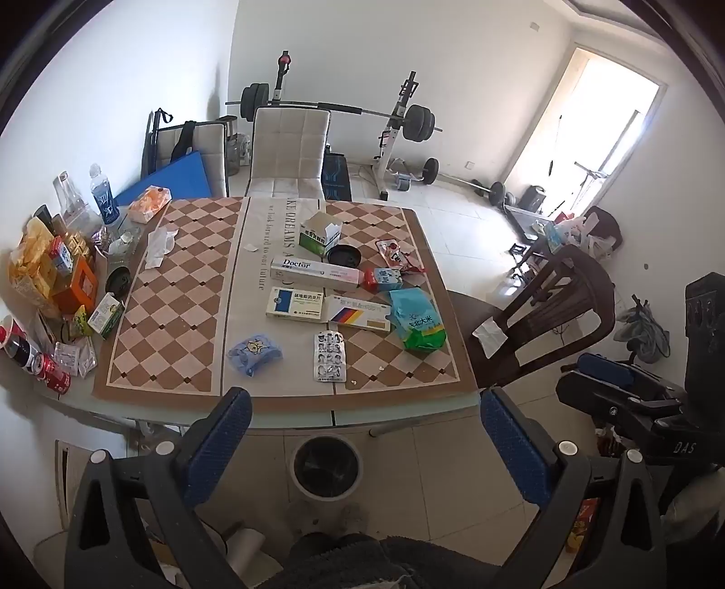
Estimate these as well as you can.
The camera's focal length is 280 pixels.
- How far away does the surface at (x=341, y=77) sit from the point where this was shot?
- 1.63 meters
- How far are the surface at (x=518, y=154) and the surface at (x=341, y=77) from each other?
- 1.97 meters
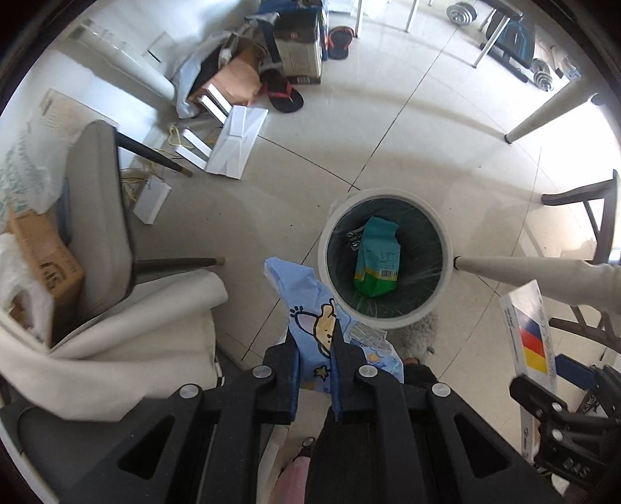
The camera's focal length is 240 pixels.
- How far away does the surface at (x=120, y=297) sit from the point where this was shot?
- 0.30 meters
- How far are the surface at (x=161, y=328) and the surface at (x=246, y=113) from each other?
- 0.67 meters
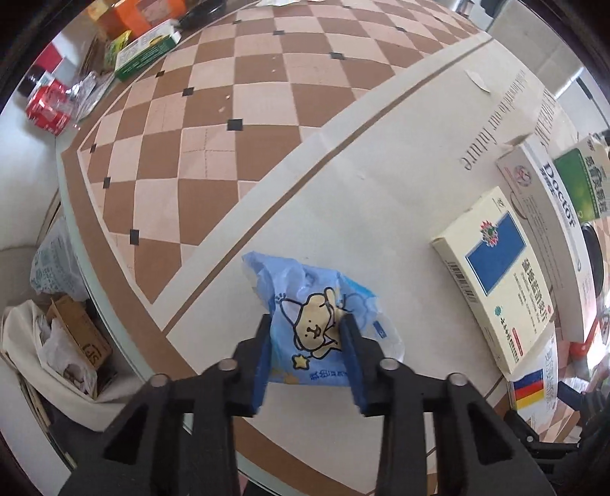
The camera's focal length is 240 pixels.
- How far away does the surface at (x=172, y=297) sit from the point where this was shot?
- 0.14 meters
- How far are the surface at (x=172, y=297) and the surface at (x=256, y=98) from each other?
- 0.15 meters
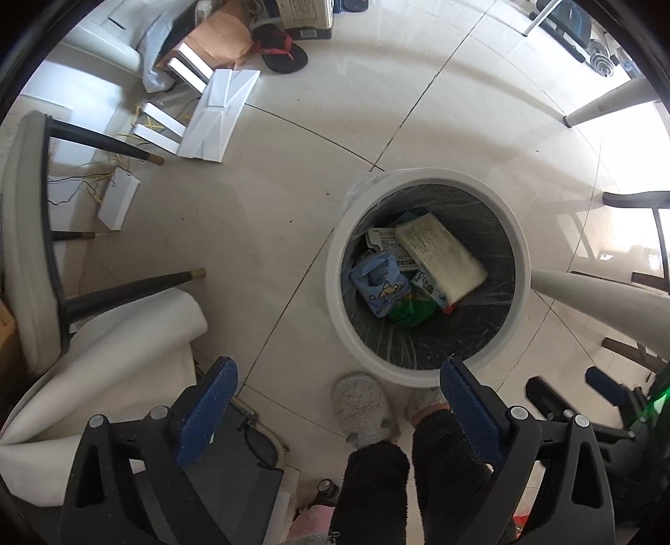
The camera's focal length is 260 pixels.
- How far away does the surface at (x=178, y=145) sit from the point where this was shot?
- 0.45 meters
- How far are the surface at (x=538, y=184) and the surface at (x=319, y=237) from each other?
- 0.57 meters
